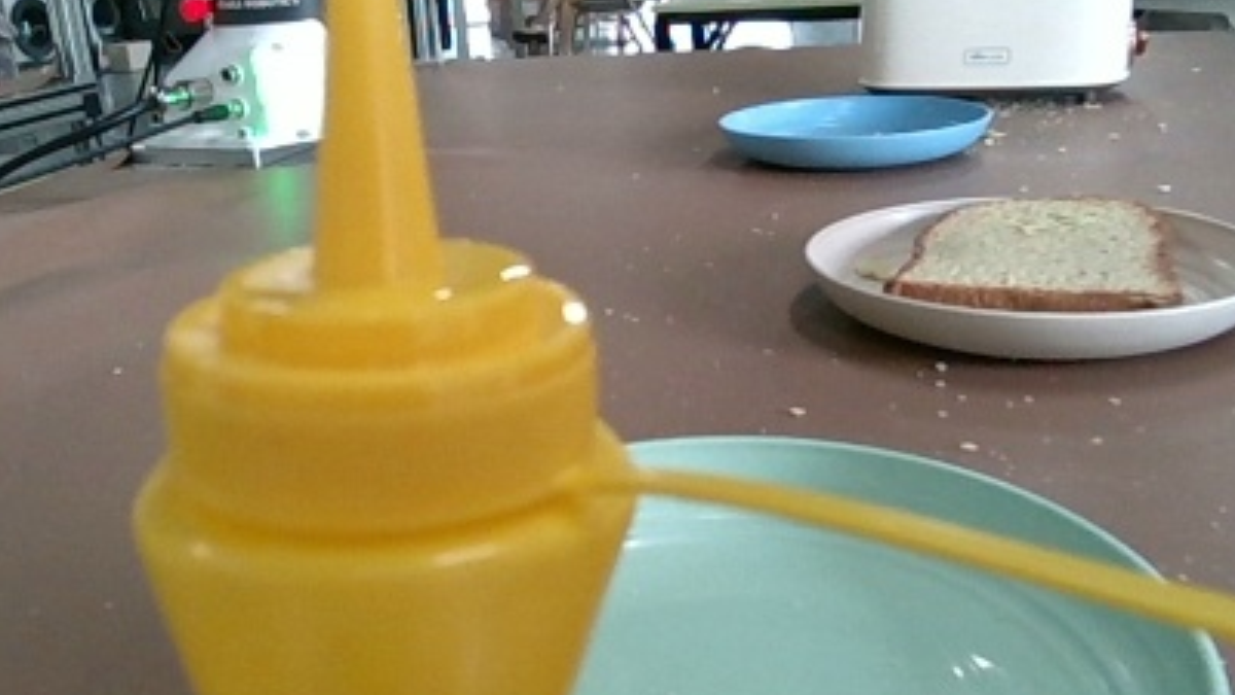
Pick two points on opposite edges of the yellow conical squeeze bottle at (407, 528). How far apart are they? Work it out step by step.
Physical size ≈ 3.5 cm
Edges: (169, 456), (603, 588)
Size in the image = √((603 - 169)² + (588 - 456)²) = 454 px
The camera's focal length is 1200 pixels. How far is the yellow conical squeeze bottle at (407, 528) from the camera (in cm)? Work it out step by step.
Depth = focal length · physical size / size in the image = 1200 · 3.5 / 454 = 9.3 cm
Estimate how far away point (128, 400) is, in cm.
51.3
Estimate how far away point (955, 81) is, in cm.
107.9
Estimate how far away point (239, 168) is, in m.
1.04
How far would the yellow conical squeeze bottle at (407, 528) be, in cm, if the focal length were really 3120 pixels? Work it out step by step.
Depth = focal length · physical size / size in the image = 3120 · 3.5 / 454 = 24.1 cm
